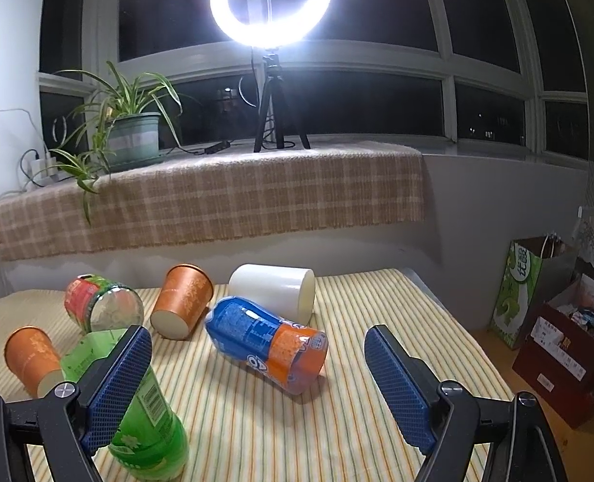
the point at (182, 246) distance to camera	48.3 cm
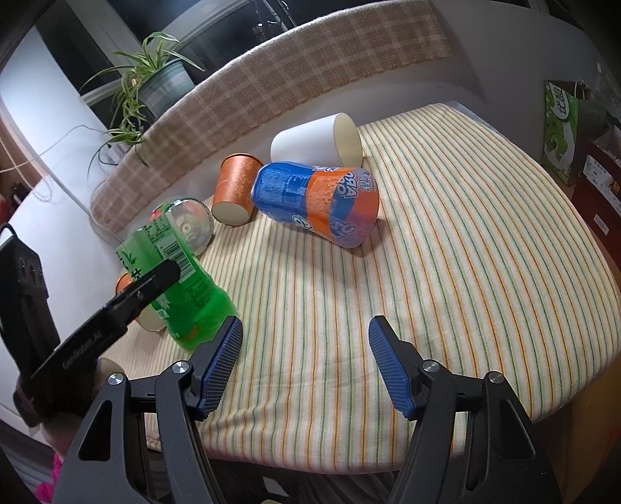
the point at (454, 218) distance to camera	16.9 cm
